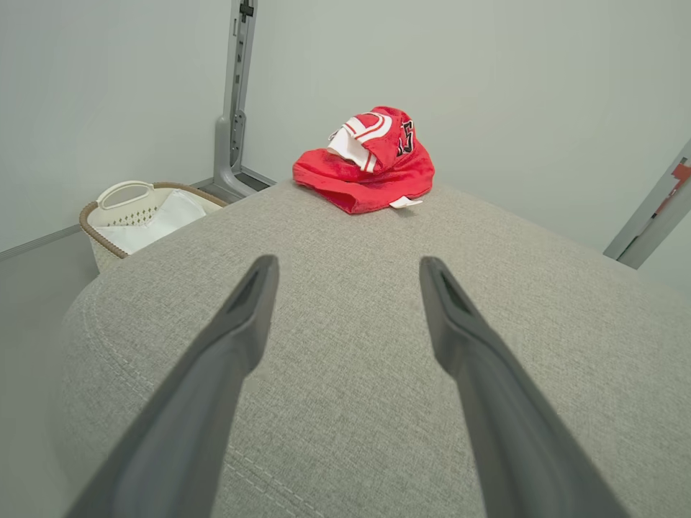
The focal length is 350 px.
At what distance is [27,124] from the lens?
50.4 cm

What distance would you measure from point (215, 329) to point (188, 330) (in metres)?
0.175

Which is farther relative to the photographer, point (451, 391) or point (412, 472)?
point (451, 391)

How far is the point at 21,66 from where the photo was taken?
46.1 centimetres

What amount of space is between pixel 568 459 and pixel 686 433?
300 millimetres

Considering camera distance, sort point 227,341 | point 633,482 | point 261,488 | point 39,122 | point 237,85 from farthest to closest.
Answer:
point 237,85
point 39,122
point 633,482
point 261,488
point 227,341

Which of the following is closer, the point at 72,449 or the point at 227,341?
the point at 227,341

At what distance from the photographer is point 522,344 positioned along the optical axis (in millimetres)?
278

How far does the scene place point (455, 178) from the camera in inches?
31.95

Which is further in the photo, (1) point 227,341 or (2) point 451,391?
(2) point 451,391

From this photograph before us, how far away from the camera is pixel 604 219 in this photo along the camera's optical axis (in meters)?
0.719

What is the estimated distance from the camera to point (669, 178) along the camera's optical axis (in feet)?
2.111

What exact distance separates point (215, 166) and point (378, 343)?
82.1cm

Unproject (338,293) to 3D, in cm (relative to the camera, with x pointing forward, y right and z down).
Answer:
(27.6, -0.5, 2.7)

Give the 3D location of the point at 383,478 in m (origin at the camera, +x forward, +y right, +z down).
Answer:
(0.192, 0.021, 0.120)

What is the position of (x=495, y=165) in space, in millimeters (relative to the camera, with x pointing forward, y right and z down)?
(762, 331, -208)

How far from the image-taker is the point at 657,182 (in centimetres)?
65.4

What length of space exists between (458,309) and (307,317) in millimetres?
181

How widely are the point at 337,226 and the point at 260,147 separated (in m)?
0.755

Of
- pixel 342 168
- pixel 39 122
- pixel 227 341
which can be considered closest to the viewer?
pixel 227 341

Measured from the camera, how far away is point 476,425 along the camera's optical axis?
2.67 inches

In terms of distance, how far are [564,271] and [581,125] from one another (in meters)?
0.447

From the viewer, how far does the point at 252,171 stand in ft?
3.466
